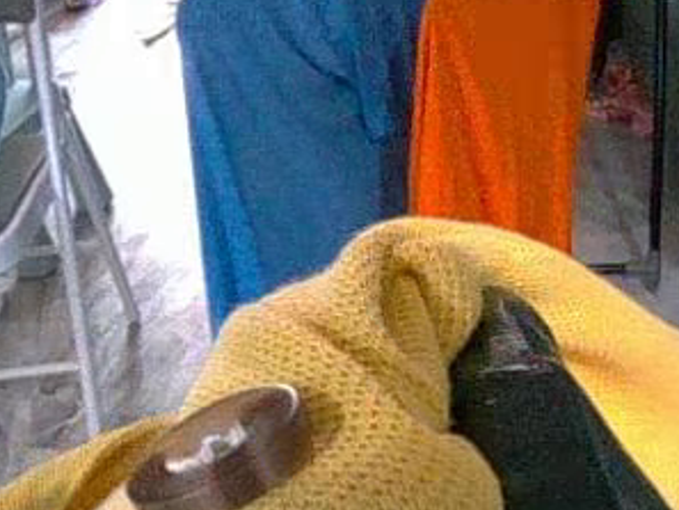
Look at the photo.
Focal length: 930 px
Query: please estimate depth for the spot at pixel (627, 309)
[metres] Just the number.
Result: 0.120
Query: What distance separates the spot at pixel (261, 37) from the camera, in metres? Just the number.
Result: 0.887
Query: Please verify whether the lens is less than 0.1 metres from the brown button at (218, 451). (yes/no)
Result: yes
